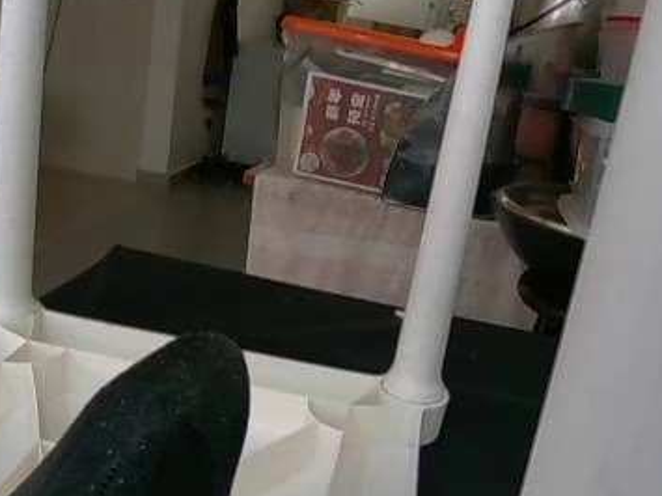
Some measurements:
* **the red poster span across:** 0.170 m
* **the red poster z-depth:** 1.345 m
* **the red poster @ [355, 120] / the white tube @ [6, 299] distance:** 0.839 m
